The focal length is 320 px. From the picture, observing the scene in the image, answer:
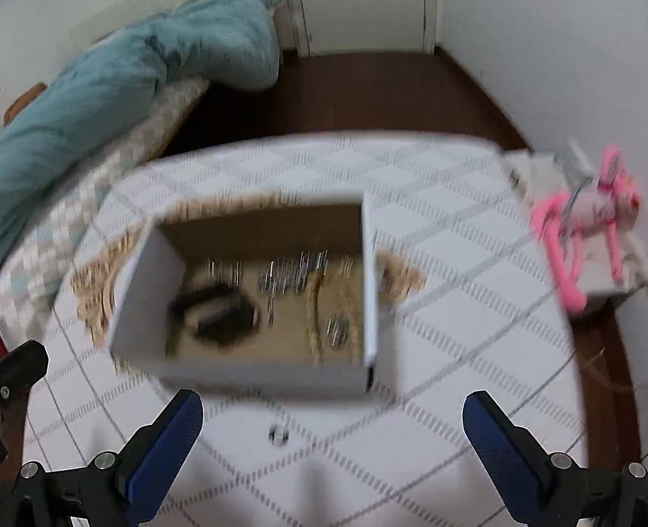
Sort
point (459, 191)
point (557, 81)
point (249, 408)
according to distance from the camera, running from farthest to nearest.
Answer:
1. point (557, 81)
2. point (459, 191)
3. point (249, 408)

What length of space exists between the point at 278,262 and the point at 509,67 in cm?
132.9

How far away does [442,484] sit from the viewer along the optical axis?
0.16 metres

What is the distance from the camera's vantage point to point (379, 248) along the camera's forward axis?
279 millimetres

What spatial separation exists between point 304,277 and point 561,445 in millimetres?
256

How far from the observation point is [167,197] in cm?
36.6

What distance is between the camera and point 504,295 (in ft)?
0.78

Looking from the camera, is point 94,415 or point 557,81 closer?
point 94,415

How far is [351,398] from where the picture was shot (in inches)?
8.13

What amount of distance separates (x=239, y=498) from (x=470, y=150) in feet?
1.45

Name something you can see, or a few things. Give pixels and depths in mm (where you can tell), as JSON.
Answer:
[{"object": "small ring", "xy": [278, 435]}, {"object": "pink plush toy", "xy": [590, 222], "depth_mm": 523}, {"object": "white cardboard box", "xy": [140, 292], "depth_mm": 214}, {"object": "bead necklace", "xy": [316, 307]}, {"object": "black bracelet", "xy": [214, 316]}]

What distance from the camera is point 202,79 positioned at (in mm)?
768

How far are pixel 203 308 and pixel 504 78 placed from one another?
1.44 metres

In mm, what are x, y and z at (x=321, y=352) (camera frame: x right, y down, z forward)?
(-2, 66, 226)

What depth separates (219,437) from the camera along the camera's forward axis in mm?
197

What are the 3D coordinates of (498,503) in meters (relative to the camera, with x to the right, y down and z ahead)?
(0.123, 0.163, 0.144)

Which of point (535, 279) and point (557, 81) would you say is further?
point (557, 81)

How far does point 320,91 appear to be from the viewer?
1.46 meters
